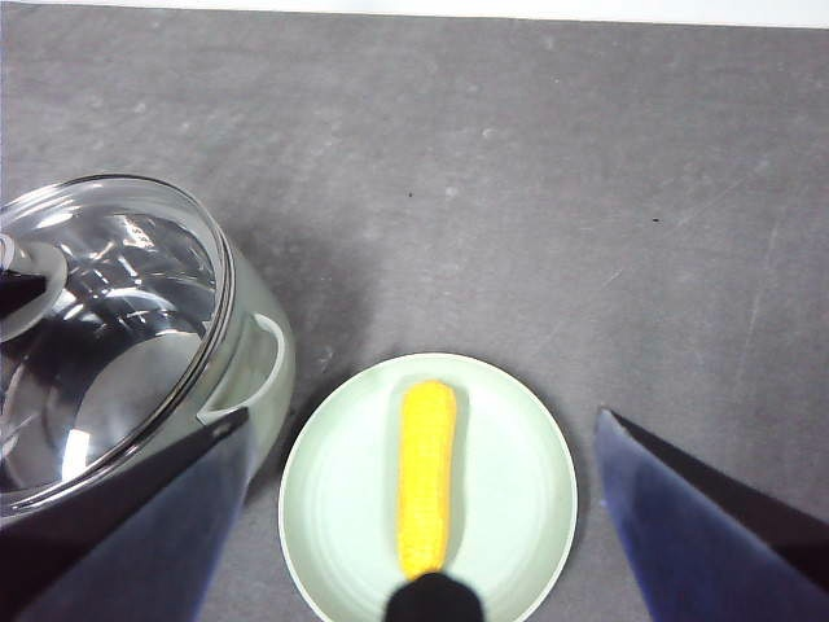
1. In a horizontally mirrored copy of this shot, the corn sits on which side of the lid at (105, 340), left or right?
left
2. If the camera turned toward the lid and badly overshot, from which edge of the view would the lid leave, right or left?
right
